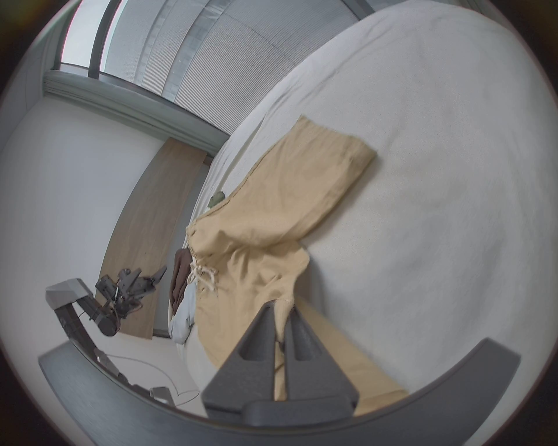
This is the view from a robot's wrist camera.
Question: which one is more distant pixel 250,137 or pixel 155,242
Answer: pixel 155,242

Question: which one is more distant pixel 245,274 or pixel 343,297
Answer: pixel 245,274

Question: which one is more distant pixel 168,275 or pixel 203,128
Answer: pixel 203,128

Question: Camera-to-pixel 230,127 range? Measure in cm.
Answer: 112.4 centimeters

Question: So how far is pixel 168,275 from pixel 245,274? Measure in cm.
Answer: 88.2 centimeters

